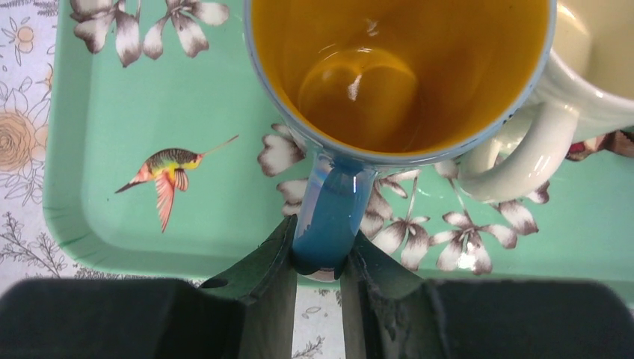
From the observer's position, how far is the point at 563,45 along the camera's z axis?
20.0cm

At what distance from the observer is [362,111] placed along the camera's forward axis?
0.14 m

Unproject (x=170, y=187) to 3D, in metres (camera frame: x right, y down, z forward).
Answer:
(-0.093, 0.003, 0.202)

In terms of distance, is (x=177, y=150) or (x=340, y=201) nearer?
(x=340, y=201)

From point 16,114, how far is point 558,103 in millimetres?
305

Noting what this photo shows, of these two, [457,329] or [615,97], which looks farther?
[615,97]

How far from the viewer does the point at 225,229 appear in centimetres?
20.0

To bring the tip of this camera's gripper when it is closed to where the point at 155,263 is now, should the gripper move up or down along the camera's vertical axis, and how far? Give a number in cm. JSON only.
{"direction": "down", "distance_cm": 3.0}

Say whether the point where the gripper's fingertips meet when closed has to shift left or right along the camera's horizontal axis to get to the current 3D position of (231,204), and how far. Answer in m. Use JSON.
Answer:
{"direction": "left", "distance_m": 0.054}

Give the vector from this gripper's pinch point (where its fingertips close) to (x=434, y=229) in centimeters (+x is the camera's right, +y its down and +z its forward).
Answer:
(7.1, 1.0, 4.9)

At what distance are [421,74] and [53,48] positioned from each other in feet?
0.77

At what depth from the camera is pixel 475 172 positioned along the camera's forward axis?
6.50 inches

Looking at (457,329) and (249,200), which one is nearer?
(457,329)

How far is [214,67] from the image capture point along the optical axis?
8.02 inches

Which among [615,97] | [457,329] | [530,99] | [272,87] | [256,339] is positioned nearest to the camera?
[457,329]

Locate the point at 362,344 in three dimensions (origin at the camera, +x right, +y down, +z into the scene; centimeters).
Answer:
(1.0, 3.7, 7.5)

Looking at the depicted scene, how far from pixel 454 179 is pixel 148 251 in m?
0.20

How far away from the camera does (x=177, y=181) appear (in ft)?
0.66

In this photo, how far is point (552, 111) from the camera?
0.13 metres

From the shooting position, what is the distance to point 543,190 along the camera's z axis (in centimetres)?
19.8

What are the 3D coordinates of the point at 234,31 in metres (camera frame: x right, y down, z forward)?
(-0.054, -0.096, 0.204)

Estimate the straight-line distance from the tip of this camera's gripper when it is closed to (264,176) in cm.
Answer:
6.6

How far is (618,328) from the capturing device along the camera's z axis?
0.099 feet

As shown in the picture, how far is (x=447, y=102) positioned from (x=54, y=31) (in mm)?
250

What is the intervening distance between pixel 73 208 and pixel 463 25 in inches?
9.09

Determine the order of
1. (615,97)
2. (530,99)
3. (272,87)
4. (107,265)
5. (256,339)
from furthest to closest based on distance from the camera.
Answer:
(107,265), (530,99), (615,97), (272,87), (256,339)
